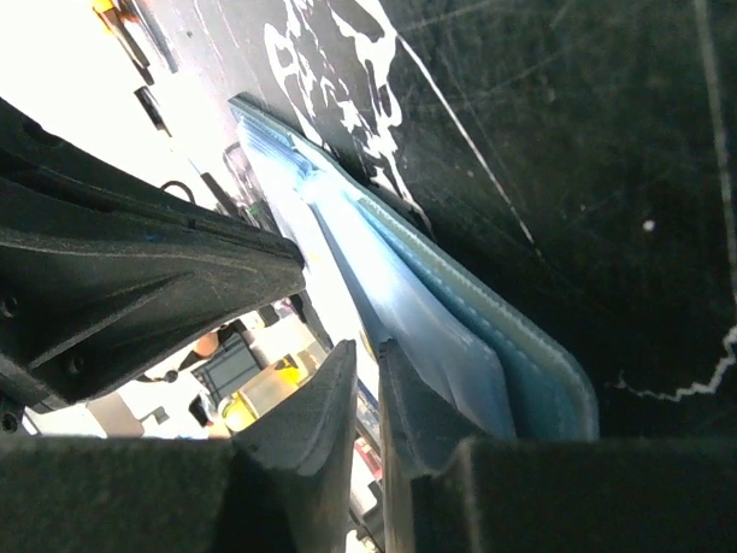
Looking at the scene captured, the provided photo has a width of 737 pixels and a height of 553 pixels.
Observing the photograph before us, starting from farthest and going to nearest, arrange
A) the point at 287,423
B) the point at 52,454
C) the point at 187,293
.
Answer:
the point at 187,293, the point at 287,423, the point at 52,454

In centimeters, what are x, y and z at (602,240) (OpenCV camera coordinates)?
(2.5, -0.4, 5.5)

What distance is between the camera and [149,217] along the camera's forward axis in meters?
0.143

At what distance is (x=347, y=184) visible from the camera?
108 mm

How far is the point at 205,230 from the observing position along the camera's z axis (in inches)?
5.88

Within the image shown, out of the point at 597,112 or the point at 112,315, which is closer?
the point at 597,112

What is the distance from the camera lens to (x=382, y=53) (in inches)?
2.85

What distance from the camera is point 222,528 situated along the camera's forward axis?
0.044 meters

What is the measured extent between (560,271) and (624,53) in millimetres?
31

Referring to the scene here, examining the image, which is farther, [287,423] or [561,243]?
[287,423]

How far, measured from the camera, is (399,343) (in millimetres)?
131

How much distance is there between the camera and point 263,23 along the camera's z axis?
10.9cm

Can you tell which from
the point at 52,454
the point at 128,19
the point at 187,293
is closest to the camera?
the point at 52,454

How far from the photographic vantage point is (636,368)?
63 mm

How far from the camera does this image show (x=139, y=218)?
13.8 cm

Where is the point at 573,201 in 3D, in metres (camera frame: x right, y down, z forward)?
(0.022, -0.008, 0.055)

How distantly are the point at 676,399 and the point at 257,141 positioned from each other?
0.124m

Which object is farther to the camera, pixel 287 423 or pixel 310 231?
pixel 310 231

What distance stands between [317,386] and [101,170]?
0.286 feet

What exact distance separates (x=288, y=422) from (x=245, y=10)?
88 mm

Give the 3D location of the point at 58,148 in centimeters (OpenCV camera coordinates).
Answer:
(-8.1, -3.3, 13.6)

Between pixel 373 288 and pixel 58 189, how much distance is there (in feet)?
0.271

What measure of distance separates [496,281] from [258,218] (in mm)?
274
